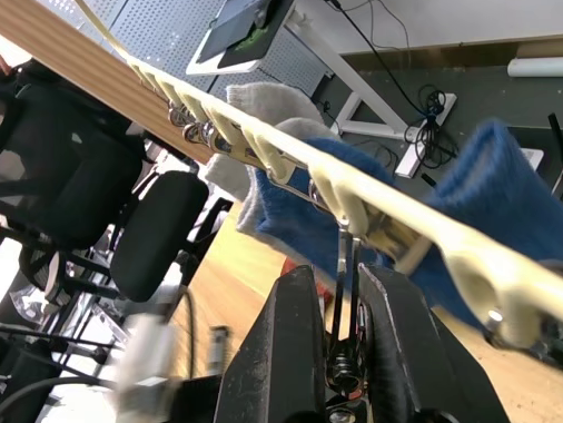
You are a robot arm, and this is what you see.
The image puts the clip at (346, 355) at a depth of 8.5 cm.
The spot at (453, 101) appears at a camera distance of 123.8 cm.
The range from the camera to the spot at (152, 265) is 135.0 cm.
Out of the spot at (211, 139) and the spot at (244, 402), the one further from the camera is the spot at (211, 139).
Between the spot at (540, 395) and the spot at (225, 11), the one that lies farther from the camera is the spot at (225, 11).
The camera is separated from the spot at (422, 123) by 132.5 cm.
